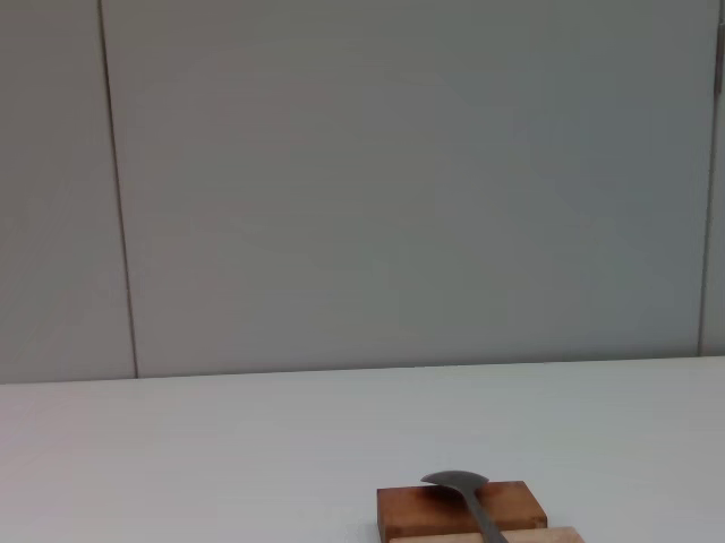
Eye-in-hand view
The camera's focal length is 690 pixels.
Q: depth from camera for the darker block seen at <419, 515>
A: about 254 mm
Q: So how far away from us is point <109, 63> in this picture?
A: about 435 mm
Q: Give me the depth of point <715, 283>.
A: about 491 mm
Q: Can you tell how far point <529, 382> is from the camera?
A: about 448 mm
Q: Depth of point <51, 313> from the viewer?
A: about 469 mm
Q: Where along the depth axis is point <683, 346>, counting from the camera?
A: about 499 mm
